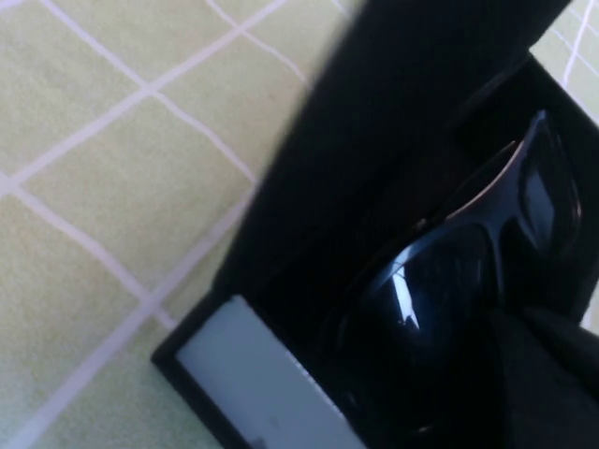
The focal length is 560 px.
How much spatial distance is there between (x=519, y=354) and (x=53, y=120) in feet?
0.366

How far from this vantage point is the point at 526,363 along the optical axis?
88mm

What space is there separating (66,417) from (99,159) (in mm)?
59

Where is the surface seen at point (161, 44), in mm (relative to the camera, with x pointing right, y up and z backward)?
(-38, 54, -163)

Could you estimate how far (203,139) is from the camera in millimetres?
152

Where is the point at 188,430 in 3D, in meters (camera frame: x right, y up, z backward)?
(-0.022, -0.040, -0.114)

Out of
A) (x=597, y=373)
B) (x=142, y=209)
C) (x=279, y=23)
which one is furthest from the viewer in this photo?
(x=279, y=23)

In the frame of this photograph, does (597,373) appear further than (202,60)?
No

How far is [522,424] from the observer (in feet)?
0.236

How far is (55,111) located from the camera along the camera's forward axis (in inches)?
5.31

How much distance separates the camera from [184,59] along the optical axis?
16.4 centimetres

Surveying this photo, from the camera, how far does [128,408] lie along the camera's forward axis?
4.35 inches

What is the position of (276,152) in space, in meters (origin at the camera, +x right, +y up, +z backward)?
(-0.006, 0.023, -0.163)

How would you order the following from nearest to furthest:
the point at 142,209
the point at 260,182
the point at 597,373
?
the point at 597,373 < the point at 142,209 < the point at 260,182

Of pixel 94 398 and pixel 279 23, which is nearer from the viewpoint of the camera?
pixel 94 398

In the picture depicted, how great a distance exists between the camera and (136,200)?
0.435ft

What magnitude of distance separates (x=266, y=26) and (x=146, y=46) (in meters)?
0.047

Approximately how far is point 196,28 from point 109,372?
0.109 meters

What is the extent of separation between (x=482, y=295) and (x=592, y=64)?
253 millimetres

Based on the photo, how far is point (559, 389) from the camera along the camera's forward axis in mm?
81

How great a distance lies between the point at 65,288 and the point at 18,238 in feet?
0.046

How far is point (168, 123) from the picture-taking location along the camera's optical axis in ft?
0.488

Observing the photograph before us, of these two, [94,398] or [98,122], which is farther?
[98,122]
